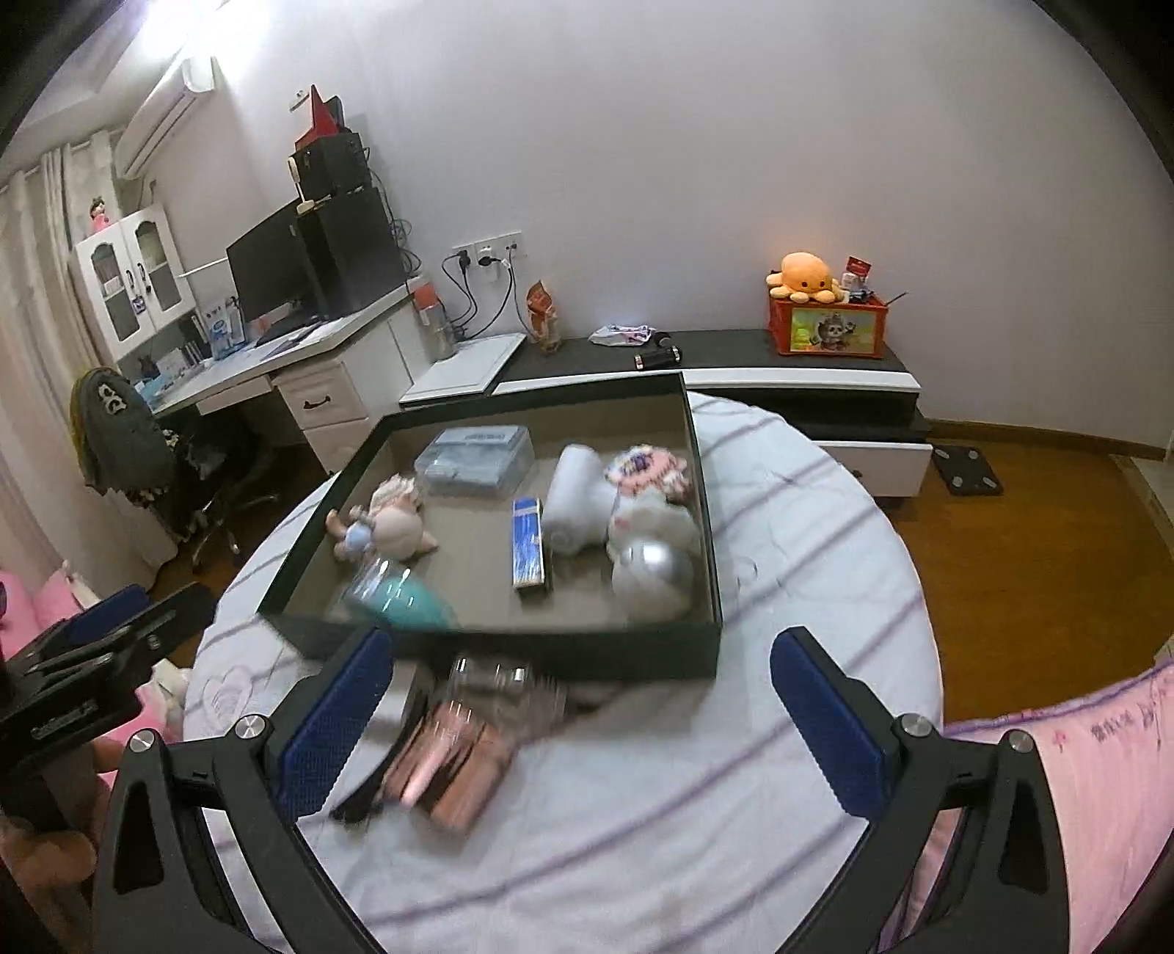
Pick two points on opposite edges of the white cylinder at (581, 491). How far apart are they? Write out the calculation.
Real size ≈ 6.9 cm
Edge pixels: (565, 555), (593, 449)
Size in the image = √((593 − 565)² + (555 − 449)²) = 110 px
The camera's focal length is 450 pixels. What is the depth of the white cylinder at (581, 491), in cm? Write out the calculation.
Depth = focal length × real size / size in the image = 450 × 6.9 / 110 = 28.2 cm
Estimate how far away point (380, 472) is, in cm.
39.0
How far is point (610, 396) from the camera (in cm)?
36.7
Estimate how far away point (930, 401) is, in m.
1.236
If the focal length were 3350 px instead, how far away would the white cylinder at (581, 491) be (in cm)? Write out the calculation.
Depth = focal length × real size / size in the image = 3350 × 6.9 / 110 = 210.1 cm
